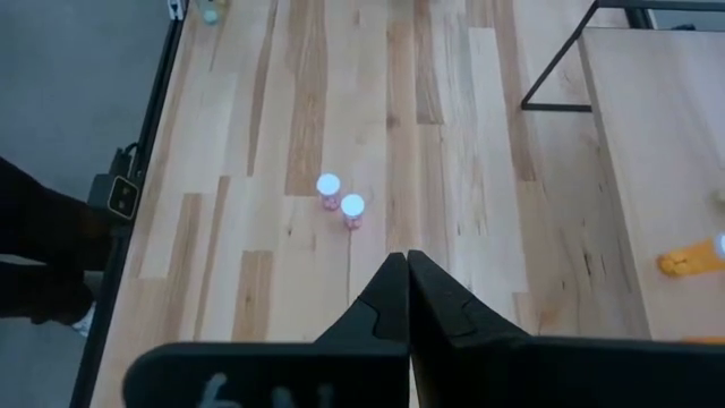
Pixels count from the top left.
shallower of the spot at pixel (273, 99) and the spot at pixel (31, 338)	spot at pixel (273, 99)
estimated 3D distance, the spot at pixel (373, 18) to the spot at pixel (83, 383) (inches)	24.5
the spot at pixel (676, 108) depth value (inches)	14.5
